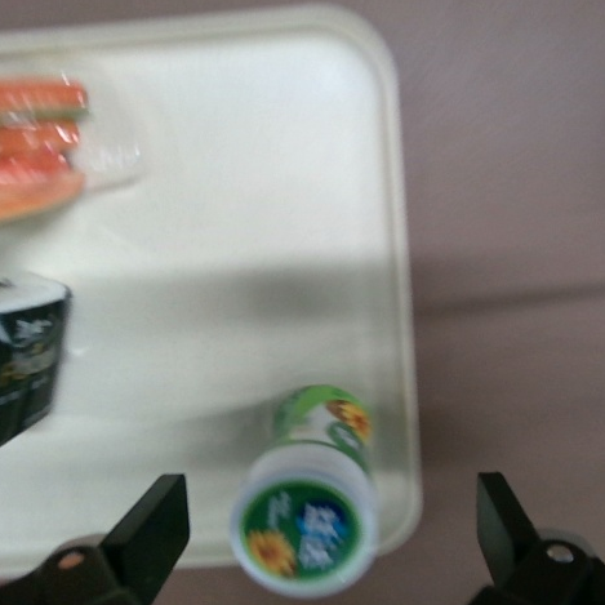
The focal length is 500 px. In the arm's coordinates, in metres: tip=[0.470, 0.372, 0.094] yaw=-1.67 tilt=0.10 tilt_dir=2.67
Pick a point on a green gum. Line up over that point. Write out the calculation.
Green gum: pixel (307, 515)
Where the gripper would land: (357, 367)
Gap right in the image: about -0.014 m
Gap up in the image: about -0.029 m
Image right, in the arm's axes = (cos(yaw), sin(yaw)) = (cos(-1.67), sin(-1.67)) = (-0.099, -0.995)
Image up, in the arm's axes = (-sin(yaw), cos(yaw)) = (0.995, -0.099)
Move = gap right * image right + gap up * image up = -0.014 * (-0.099, -0.995) + (-0.029) * (0.995, -0.099) = (-0.027, 0.017) m
Target = tip + move = (0.470, 0.372) + (-0.027, 0.017) = (0.443, 0.389) m
Distance to move = sqrt((-0.027)^2 + 0.017^2) = 0.032 m
Already lined up (within 0.02 m)? 0.032 >= 0.02, so no
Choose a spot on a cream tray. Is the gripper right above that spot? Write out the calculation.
Cream tray: pixel (274, 191)
Where the gripper would land: (357, 367)
Gap right in the image: about -0.037 m
Gap up in the image: about 0.089 m
Image right, in the arm's axes = (cos(yaw), sin(yaw)) = (cos(-1.67), sin(-1.67)) = (-0.099, -0.995)
Image up, in the arm's axes = (-sin(yaw), cos(yaw)) = (0.995, -0.099)
Move = gap right * image right + gap up * image up = -0.037 * (-0.099, -0.995) + 0.089 * (0.995, -0.099) = (0.092, 0.028) m
Target = tip + move = (0.470, 0.372) + (0.092, 0.028) = (0.562, 0.400) m
Distance to move = sqrt(0.092^2 + 0.028^2) = 0.096 m
Lined up (within 0.02 m)? 0.096 >= 0.02, so no
